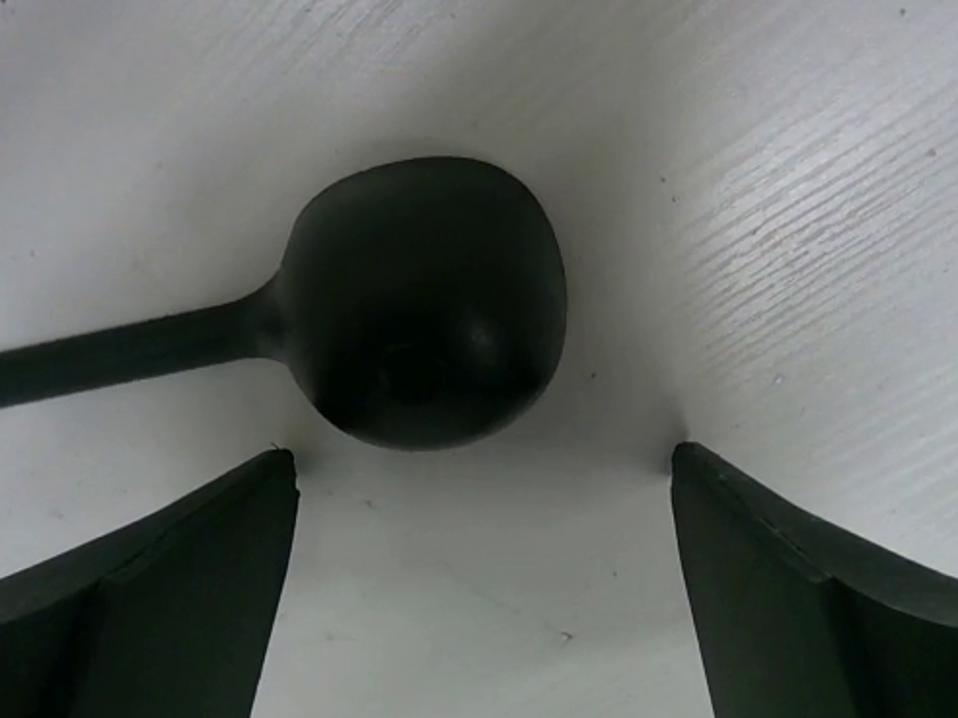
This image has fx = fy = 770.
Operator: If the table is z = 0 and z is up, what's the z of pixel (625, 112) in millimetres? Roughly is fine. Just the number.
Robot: 0
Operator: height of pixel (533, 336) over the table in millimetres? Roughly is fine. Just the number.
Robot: 18
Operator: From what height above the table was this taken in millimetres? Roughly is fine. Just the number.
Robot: 120
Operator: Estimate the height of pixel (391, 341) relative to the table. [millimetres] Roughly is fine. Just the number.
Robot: 24
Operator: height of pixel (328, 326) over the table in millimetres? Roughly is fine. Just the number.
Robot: 21
